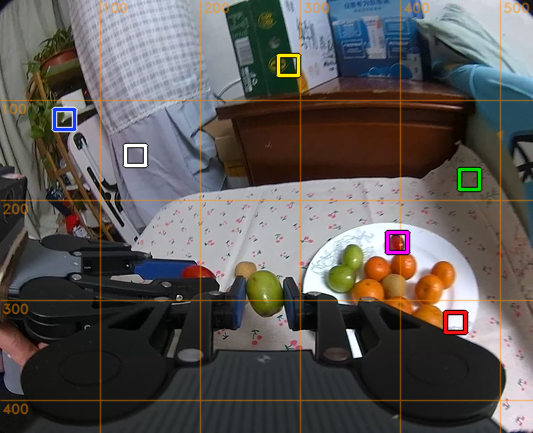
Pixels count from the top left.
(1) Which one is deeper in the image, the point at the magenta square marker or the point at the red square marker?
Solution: point at the magenta square marker
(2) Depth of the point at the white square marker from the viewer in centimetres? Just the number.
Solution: 65.2
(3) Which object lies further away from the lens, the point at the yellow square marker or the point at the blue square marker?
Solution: point at the blue square marker
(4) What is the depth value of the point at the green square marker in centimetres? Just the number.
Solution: 27.4
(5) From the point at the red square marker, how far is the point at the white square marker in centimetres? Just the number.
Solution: 80.1
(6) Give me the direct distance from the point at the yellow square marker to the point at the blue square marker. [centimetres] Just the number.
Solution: 80.6
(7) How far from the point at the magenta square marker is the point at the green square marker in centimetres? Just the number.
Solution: 17.2
